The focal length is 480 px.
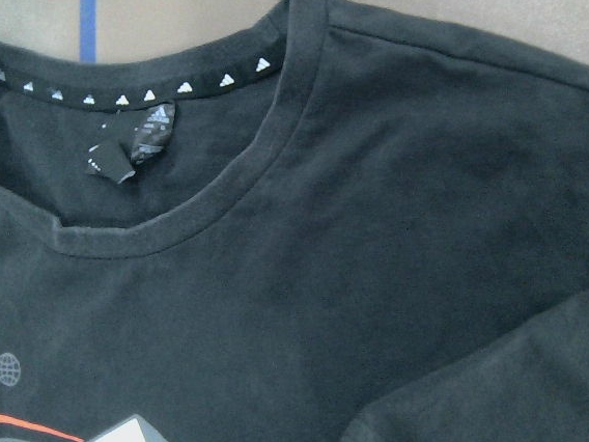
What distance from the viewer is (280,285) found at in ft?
0.689

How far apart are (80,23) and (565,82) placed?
0.761ft

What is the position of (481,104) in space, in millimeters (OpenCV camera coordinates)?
(74, -46, 190)

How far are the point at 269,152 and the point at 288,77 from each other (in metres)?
0.033

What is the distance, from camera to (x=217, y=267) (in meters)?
0.218

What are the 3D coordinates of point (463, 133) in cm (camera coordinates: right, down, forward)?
(6.7, -3.5, 19.2)

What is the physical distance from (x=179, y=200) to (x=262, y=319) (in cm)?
6.8

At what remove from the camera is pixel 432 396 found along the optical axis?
0.577ft

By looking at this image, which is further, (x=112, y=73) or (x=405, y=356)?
(x=112, y=73)

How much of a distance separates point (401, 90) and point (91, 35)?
6.45 inches

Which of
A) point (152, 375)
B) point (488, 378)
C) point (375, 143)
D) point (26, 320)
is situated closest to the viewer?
point (488, 378)

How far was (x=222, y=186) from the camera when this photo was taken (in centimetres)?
21.6

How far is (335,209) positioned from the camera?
205 mm

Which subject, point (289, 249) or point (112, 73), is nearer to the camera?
point (289, 249)

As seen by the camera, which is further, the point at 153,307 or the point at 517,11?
the point at 153,307

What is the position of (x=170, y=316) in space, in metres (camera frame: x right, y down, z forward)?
(-0.058, 0.045, 0.224)

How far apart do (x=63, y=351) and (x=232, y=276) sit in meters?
0.101

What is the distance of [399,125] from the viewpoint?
19.9 cm

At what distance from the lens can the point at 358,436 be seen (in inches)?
6.78

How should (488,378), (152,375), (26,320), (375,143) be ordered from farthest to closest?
(26,320) → (152,375) → (375,143) → (488,378)

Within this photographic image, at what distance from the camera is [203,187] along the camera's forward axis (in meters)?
0.223

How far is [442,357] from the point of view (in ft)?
0.617

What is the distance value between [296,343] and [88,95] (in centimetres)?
16.1
